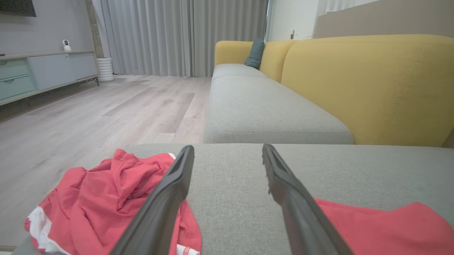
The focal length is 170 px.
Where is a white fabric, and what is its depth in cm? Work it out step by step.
Position in the image: (147, 27)
Endpoints: (108, 38), (188, 38)
Apparent span = 188 - 108 = 80 px
Actual span ≈ 156.4 cm
Depth = focal length · actual span / apparent span = 170 · 156.4 / 80 = 332.4 cm
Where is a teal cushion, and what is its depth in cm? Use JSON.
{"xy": [253, 61], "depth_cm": 229.5}
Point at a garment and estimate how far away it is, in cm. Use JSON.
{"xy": [78, 222], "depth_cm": 20.5}
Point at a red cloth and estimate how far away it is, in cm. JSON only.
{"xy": [407, 230], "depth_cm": 18.2}
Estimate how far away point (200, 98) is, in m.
2.19
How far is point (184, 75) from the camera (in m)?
3.61
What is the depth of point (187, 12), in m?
3.11
